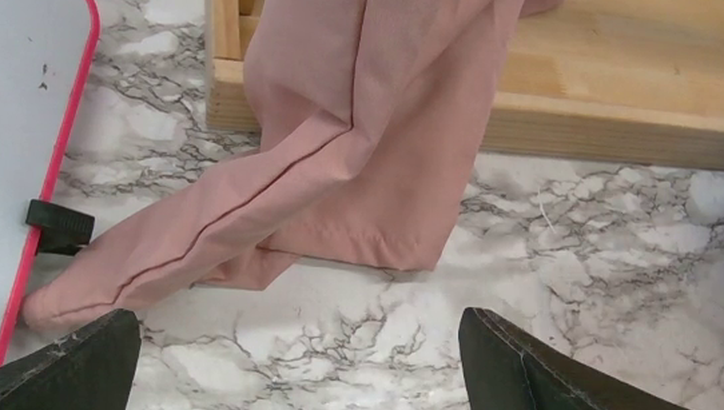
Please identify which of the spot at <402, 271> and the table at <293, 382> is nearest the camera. the table at <293, 382>
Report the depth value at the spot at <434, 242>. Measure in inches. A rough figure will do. around 14 in
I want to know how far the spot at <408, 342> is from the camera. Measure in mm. around 360 mm
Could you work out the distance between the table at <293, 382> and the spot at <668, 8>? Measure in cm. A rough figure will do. around 54 cm
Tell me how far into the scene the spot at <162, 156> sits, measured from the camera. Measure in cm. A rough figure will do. around 36 cm
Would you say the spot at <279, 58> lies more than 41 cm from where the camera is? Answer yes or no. no
